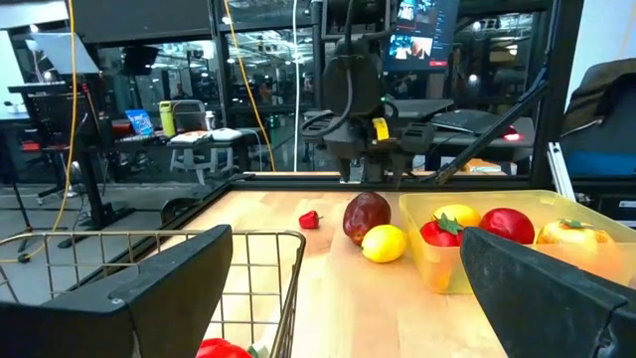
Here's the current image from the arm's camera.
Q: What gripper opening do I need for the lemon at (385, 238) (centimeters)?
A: roughly 6.1 cm
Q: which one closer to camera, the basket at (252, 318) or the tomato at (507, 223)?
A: the basket
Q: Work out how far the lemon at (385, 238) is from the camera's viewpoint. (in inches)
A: roughly 17.7 in
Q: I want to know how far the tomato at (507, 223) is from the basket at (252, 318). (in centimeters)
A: roughly 33.7 cm
